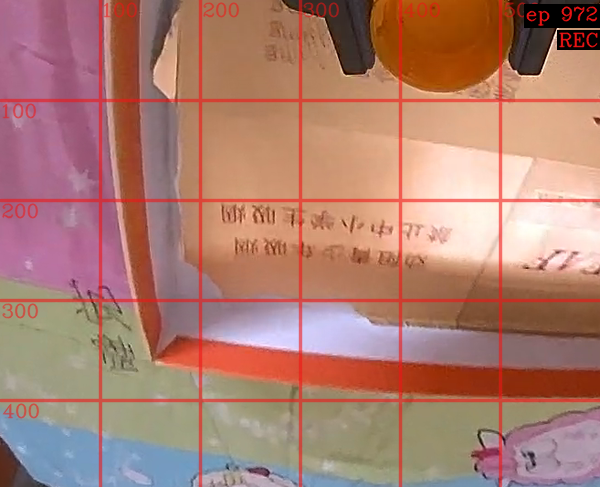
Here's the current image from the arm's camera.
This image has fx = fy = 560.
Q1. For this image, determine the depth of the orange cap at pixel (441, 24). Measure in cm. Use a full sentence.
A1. The orange cap at pixel (441, 24) is at a depth of 10.5 cm.

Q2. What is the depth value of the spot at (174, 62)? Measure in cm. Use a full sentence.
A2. In this image, the depth of the spot at (174, 62) is roughly 14.3 cm.

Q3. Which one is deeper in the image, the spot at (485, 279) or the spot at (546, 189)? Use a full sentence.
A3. Looking at the spot at (546, 189) and the spot at (485, 279), the one further back is the spot at (485, 279).

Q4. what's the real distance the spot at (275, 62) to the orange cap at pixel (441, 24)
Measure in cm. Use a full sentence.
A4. The spot at (275, 62) and the orange cap at pixel (441, 24) are 5.1 cm apart.

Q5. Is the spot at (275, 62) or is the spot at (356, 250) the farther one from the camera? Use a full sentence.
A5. Depth comparison of the spot at (275, 62) and the spot at (356, 250): the farther is the spot at (356, 250).

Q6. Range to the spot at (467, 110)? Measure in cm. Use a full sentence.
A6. Looking through the camera, the spot at (467, 110) is about 14.6 cm away.

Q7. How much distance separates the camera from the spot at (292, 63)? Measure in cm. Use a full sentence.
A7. Relative to the camera, the spot at (292, 63) sits at a depth of 14.2 cm.

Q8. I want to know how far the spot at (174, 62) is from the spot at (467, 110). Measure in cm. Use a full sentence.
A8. The straight-line distance between the spot at (174, 62) and the spot at (467, 110) is 8.1 cm.

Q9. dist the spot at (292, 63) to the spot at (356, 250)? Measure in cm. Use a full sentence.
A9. The distance separating the spot at (292, 63) and the spot at (356, 250) is roughly 6.9 cm.

